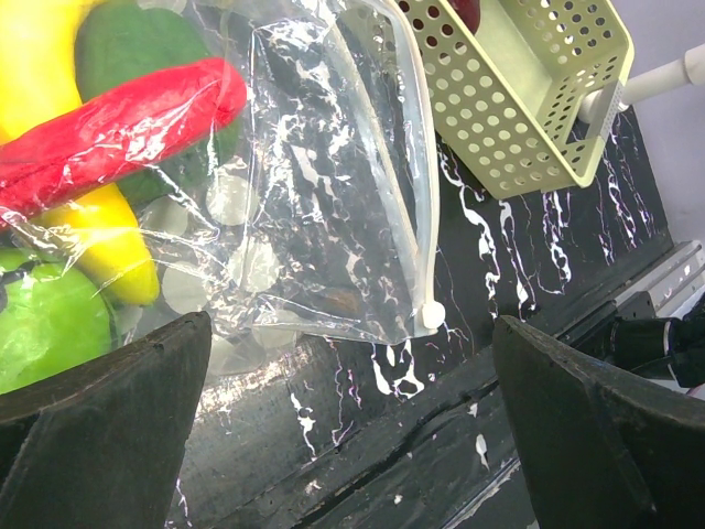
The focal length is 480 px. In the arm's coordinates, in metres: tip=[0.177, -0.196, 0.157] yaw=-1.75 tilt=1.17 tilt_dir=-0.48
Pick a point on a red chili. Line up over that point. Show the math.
Red chili: at (150, 118)
Spot straight below the gripper: (202, 342)
Gap right in the image ≈ -0.055 m
Gap up in the image ≈ 0.077 m
Image right, in the arm's axes = (cos(yaw), sin(yaw)) = (cos(-1.75), sin(-1.75)) = (-0.178, -0.984)
Image up, in the arm's axes = (-sin(yaw), cos(yaw)) = (0.984, -0.178)
Move = gap right × image right + gap up × image up = -0.055 × (-0.178, -0.984) + 0.077 × (0.984, -0.178) = (0.086, 0.040) m
New position = tip + move = (0.177, -0.196) + (0.086, 0.040) = (0.263, -0.156) m
Distance to move = √(0.086² + 0.040²) = 0.095 m
Lined up to begin with (within 0.02 m)? 0.095 ≥ 0.02, so no
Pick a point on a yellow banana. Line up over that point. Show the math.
Yellow banana: at (23, 32)
Spot straight below the gripper: (202, 342)
Gap right in the image ≈ -0.098 m
Gap up in the image ≈ 0.108 m
Image right, in the arm's axes = (cos(yaw), sin(yaw)) = (cos(-1.75), sin(-1.75)) = (-0.178, -0.984)
Image up, in the arm's axes = (-sin(yaw), cos(yaw)) = (0.984, -0.178)
Move = gap right × image right + gap up × image up = -0.098 × (-0.178, -0.984) + 0.108 × (0.984, -0.178) = (0.124, 0.077) m
New position = tip + move = (0.177, -0.196) + (0.124, 0.077) = (0.301, -0.119) m
Distance to move = √(0.124² + 0.077²) = 0.146 m
Lined up to begin with (within 0.02 m)? 0.146 ≥ 0.02, so no
